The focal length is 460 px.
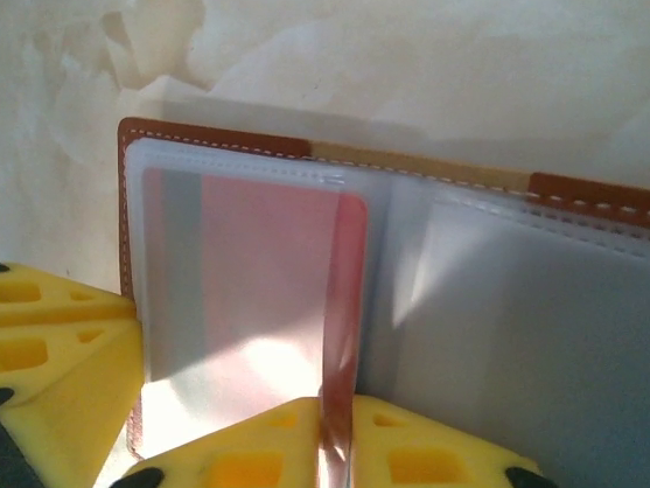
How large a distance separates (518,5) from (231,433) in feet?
0.274

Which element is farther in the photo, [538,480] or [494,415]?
[494,415]

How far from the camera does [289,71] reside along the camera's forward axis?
0.322 ft

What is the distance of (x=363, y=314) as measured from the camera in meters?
0.094

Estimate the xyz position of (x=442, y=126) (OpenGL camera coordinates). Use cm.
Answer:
(2.1, 2.1, -8.3)

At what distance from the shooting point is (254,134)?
10.4cm

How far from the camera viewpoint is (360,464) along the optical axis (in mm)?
66

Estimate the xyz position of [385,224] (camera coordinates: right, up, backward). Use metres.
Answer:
(0.012, 0.004, -0.089)

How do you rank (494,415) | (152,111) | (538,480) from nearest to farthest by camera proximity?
(538,480)
(494,415)
(152,111)

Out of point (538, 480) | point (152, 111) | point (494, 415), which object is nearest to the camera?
point (538, 480)

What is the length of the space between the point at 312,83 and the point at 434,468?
0.249 feet

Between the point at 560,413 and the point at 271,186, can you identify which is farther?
the point at 271,186

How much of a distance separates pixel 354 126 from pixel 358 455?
0.060 metres

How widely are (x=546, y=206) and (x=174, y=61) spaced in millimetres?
94

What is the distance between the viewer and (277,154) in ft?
0.332

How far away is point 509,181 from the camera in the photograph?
77 millimetres

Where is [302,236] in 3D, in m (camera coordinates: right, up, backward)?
(-0.005, 0.002, -0.098)

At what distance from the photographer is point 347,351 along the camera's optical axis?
0.095 meters

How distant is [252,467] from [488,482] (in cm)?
3.6

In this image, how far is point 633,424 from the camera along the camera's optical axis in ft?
0.235

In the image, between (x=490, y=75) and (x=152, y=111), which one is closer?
(x=490, y=75)

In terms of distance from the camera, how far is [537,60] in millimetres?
73

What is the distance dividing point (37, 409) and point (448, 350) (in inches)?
3.05
